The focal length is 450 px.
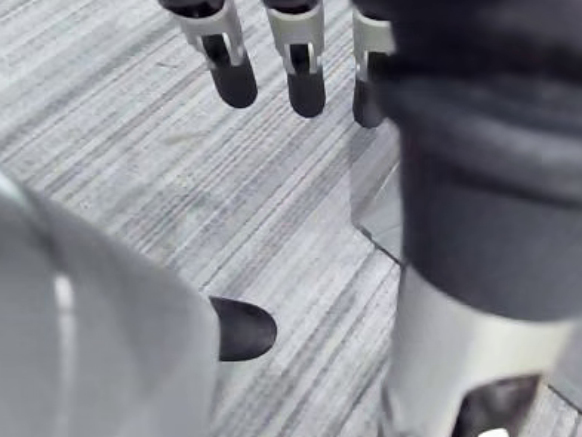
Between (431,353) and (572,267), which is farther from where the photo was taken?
(431,353)

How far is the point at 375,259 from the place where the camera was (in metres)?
0.64

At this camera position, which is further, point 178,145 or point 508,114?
point 178,145

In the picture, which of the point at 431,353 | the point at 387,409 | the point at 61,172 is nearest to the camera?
the point at 431,353

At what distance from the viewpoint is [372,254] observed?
0.64m

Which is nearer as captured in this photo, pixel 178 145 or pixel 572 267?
pixel 572 267

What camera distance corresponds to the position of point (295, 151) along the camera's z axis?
0.65m

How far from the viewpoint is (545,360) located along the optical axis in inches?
2.90

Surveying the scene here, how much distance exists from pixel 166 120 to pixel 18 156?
0.17 meters

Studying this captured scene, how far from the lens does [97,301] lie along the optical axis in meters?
0.13

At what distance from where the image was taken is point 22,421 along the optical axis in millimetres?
109

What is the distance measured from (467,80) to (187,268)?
22.18 inches

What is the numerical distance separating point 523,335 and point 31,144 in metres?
0.63

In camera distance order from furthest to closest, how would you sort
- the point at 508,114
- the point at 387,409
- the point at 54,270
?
the point at 54,270 > the point at 387,409 > the point at 508,114

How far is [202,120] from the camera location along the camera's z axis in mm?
628

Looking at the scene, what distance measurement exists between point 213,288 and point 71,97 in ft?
0.97

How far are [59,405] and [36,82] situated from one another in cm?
58.5

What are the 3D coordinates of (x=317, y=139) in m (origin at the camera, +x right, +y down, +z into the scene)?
(0.039, -0.116, 0.658)

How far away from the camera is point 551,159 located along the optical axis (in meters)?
0.04

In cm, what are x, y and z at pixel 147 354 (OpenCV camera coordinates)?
(-4.2, 4.1, 14.8)

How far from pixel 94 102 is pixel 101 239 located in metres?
0.52

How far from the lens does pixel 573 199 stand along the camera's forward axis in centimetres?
4.4

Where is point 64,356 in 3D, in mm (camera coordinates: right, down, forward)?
(-52, 32, 118)
